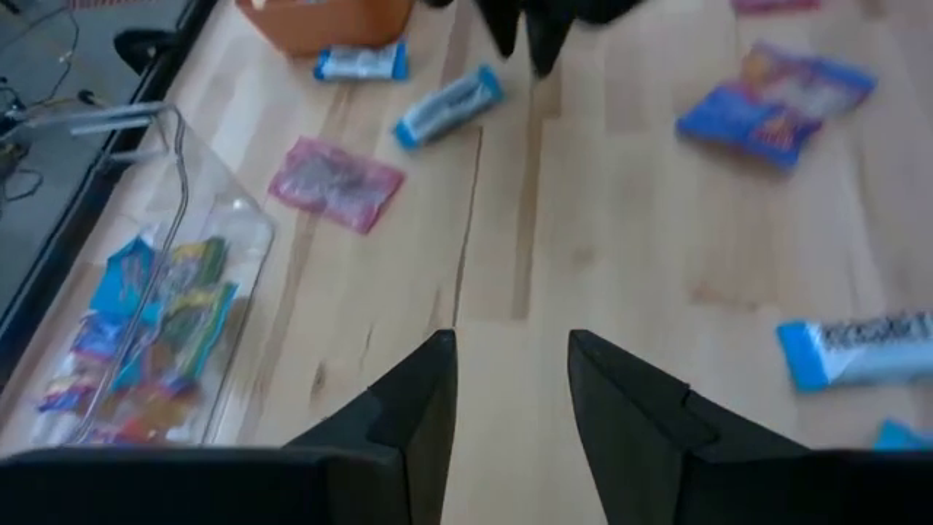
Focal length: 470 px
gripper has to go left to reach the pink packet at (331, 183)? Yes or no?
Yes.
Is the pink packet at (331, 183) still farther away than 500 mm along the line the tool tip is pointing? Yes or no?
No.
